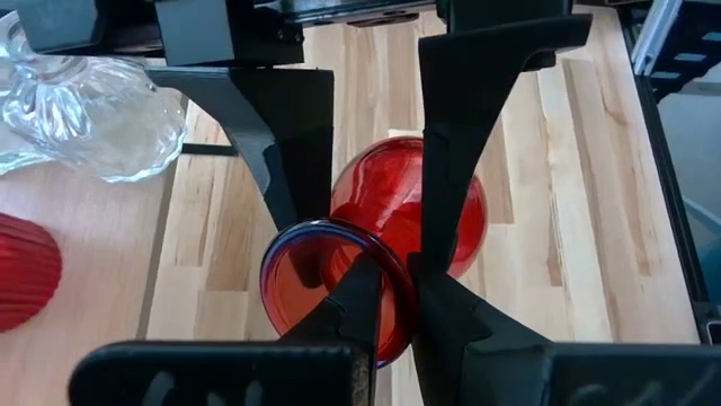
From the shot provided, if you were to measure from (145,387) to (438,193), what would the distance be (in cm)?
7.4

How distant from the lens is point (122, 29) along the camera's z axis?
0.311 feet

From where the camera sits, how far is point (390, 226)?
11.5 centimetres

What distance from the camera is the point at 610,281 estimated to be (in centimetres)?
37.3

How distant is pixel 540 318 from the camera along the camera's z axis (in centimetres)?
35.4

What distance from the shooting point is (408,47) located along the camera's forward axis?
438 mm

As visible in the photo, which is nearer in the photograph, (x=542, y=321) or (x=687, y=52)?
(x=542, y=321)

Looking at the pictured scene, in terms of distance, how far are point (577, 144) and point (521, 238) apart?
0.462 ft

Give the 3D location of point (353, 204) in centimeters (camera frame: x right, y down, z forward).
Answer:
(-0.3, -0.1, 12.2)

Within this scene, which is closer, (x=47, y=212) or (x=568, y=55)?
(x=47, y=212)

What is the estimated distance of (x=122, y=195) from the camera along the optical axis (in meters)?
0.20

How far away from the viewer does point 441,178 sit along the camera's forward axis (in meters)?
0.09

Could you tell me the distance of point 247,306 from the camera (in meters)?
0.33

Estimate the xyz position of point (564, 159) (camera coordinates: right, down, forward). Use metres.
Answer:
(0.230, -0.053, 0.412)

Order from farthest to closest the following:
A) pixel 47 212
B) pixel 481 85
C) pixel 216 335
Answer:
pixel 216 335 > pixel 47 212 > pixel 481 85

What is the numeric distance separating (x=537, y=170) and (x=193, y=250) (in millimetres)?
369

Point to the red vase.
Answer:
(389,241)

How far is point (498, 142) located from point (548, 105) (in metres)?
0.09
